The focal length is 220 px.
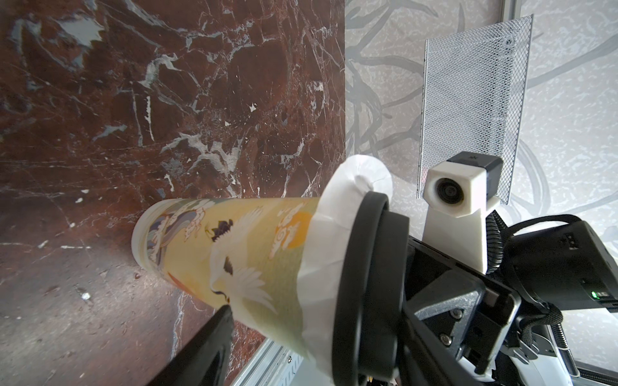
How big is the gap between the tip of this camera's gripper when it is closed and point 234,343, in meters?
0.229

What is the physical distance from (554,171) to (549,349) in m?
0.504

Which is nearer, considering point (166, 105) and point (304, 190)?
point (166, 105)

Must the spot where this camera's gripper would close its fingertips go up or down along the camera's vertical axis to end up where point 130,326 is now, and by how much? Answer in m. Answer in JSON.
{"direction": "down", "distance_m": 0.046}

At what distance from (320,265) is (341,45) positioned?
24.60 inches

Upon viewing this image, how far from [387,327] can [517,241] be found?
19.9 centimetres

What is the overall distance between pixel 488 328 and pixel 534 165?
58.8cm

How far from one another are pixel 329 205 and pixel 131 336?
0.630 feet

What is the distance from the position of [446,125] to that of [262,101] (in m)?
0.475

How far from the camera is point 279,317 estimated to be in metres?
0.089

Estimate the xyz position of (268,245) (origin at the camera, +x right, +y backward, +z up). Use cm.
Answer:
(-1.8, -9.7, -2.3)

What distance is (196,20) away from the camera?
202 mm

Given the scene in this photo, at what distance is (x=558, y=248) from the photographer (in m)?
0.171

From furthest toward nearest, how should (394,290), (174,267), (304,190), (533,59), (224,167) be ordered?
1. (533,59)
2. (304,190)
3. (224,167)
4. (174,267)
5. (394,290)

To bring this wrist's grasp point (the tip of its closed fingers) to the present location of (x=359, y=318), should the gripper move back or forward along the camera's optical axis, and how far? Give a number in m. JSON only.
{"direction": "back", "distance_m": 0.022}

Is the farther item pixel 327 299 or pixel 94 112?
pixel 94 112

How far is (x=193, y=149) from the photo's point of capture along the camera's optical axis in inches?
8.08

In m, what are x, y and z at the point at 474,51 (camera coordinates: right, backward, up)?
(0.377, -0.487, 0.297)

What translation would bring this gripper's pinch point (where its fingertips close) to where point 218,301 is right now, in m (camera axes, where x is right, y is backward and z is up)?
(-0.046, -0.017, -0.002)

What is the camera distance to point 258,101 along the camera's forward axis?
11.19 inches

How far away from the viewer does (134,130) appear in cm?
16.2

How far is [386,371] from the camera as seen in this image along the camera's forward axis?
0.249 feet

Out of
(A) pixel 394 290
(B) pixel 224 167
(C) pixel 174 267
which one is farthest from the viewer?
(B) pixel 224 167

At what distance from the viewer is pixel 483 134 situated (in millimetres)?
515

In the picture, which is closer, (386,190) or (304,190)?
(386,190)

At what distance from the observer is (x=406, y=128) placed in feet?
2.079

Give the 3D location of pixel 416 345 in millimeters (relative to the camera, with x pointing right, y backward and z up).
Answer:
(36, -71, -47)
